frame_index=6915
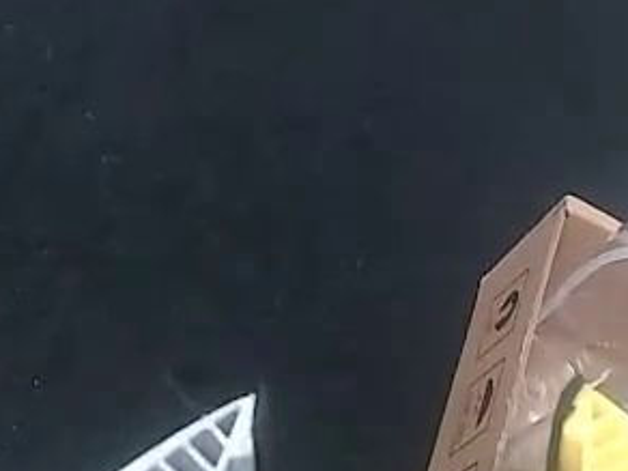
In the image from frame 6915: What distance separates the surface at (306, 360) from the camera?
10.7 in.
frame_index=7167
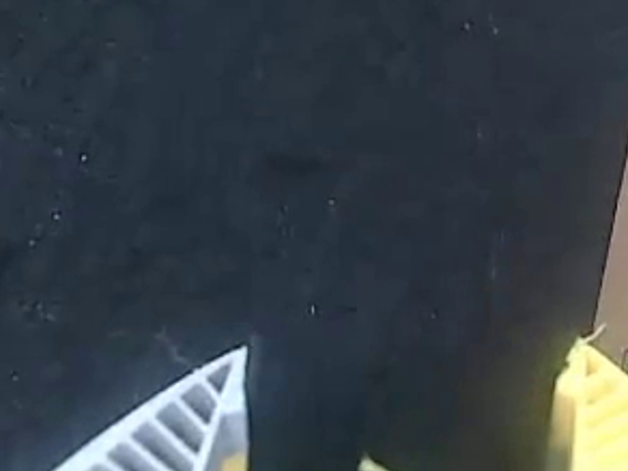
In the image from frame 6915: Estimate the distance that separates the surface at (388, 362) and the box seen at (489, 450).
2.6 in.
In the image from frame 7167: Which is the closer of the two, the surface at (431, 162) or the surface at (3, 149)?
The surface at (3, 149).
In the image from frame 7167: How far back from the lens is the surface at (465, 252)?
8.0 in.
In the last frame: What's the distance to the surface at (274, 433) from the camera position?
7.0 in.
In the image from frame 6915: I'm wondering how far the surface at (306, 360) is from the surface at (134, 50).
4.2 in.
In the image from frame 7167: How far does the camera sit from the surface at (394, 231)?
7.9 in.
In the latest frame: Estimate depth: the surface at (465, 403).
7.6 in.
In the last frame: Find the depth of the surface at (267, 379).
7.1 in.
